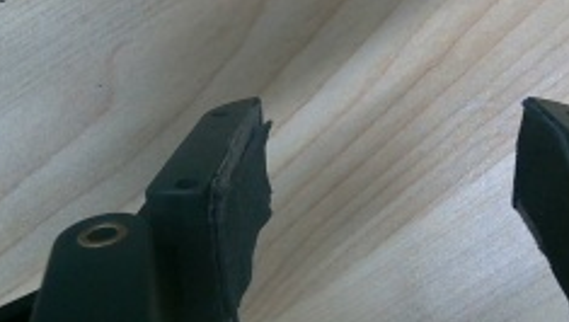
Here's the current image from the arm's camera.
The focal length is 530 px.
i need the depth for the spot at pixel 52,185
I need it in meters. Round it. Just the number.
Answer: 0.15
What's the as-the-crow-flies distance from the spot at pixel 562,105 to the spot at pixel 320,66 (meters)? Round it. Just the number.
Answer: 0.07
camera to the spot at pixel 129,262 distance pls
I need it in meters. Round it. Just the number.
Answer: 0.07
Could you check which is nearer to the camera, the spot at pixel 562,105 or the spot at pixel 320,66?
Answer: spot at pixel 562,105
